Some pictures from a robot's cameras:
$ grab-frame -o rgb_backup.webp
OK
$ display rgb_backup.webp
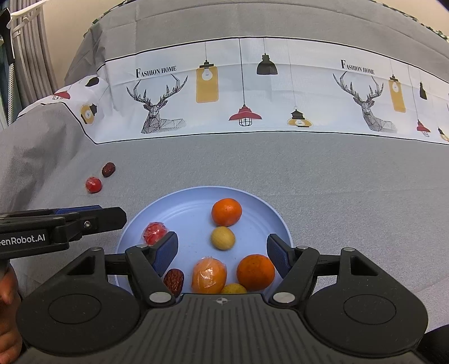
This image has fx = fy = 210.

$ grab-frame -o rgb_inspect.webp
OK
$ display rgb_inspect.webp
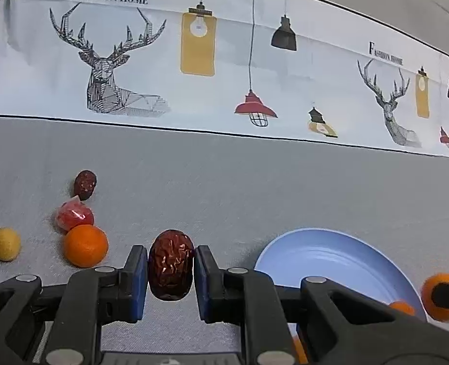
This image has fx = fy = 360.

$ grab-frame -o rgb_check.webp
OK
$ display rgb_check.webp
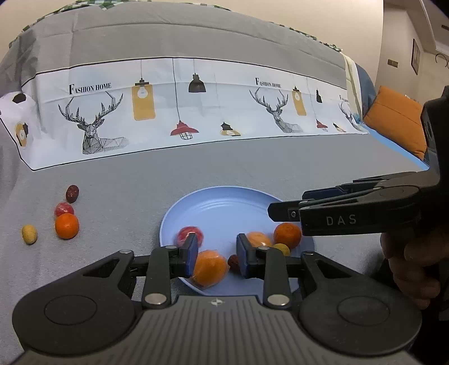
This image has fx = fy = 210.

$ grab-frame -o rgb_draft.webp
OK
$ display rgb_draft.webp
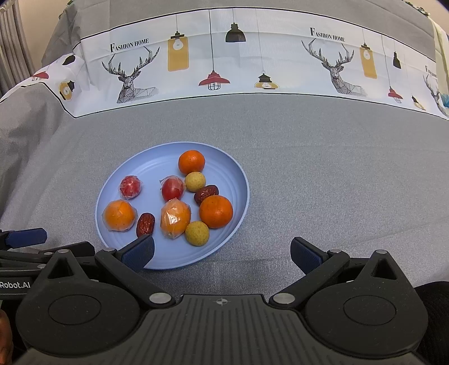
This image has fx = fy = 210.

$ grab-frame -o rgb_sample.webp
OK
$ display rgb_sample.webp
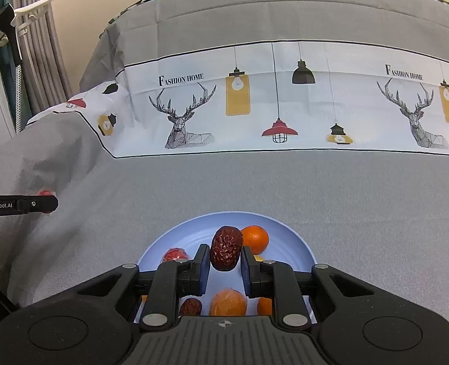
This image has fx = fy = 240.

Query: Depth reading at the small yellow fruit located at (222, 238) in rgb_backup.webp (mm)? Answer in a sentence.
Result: Along the camera's viewing axis, the small yellow fruit located at (222, 238) in rgb_backup.webp is 233 mm out.
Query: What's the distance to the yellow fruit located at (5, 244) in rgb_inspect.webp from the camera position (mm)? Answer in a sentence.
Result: The depth of the yellow fruit located at (5, 244) in rgb_inspect.webp is 246 mm.
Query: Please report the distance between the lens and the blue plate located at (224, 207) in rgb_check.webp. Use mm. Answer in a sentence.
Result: The distance between the camera and the blue plate located at (224, 207) in rgb_check.webp comes out to 323 mm.
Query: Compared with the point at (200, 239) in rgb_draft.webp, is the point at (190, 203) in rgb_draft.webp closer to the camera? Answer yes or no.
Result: No
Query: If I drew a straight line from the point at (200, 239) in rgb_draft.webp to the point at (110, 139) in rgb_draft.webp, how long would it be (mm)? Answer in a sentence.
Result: The distance separating the point at (200, 239) in rgb_draft.webp and the point at (110, 139) in rgb_draft.webp is roughly 316 mm.
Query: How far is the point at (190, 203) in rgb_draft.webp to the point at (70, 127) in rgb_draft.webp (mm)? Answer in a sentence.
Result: Taking depth into account, the point at (190, 203) in rgb_draft.webp and the point at (70, 127) in rgb_draft.webp are 448 mm apart.
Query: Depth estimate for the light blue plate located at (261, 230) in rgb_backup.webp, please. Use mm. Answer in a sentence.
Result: The distance between the camera and the light blue plate located at (261, 230) in rgb_backup.webp comes out to 254 mm.
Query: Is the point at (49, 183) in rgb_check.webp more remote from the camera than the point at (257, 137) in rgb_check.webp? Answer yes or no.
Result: No
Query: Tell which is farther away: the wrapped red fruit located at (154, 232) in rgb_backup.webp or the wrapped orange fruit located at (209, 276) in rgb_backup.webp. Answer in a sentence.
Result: Of the wrapped red fruit located at (154, 232) in rgb_backup.webp and the wrapped orange fruit located at (209, 276) in rgb_backup.webp, the more distant from the viewpoint is the wrapped red fruit.
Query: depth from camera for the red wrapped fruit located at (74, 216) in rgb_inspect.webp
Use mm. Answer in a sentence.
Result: The camera sees the red wrapped fruit located at (74, 216) in rgb_inspect.webp at a depth of 293 mm.
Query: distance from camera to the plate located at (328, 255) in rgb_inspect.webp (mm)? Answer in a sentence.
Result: The estimated depth of the plate located at (328, 255) in rgb_inspect.webp from the camera is 377 mm.
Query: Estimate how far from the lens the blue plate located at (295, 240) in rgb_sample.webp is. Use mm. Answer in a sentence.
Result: The blue plate located at (295, 240) in rgb_sample.webp lies at roughly 258 mm from the camera.
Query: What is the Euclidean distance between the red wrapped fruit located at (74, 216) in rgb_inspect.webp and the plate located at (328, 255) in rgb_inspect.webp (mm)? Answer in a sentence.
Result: The real-world distance between the red wrapped fruit located at (74, 216) in rgb_inspect.webp and the plate located at (328, 255) in rgb_inspect.webp is approximately 264 mm.
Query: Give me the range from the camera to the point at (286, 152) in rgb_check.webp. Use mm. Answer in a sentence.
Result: The point at (286, 152) in rgb_check.webp has a depth from the camera of 557 mm.
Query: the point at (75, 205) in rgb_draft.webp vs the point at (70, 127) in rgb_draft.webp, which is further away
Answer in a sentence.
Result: For the point at (75, 205) in rgb_draft.webp versus the point at (70, 127) in rgb_draft.webp, the deeper object is the point at (70, 127) in rgb_draft.webp.
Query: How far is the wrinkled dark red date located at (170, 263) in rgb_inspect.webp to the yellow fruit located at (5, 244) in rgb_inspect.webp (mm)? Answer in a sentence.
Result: In the real scene, the wrinkled dark red date located at (170, 263) in rgb_inspect.webp and the yellow fruit located at (5, 244) in rgb_inspect.webp are separated by 185 mm, point to point.
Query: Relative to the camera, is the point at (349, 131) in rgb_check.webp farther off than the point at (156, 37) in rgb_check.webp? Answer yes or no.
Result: Yes
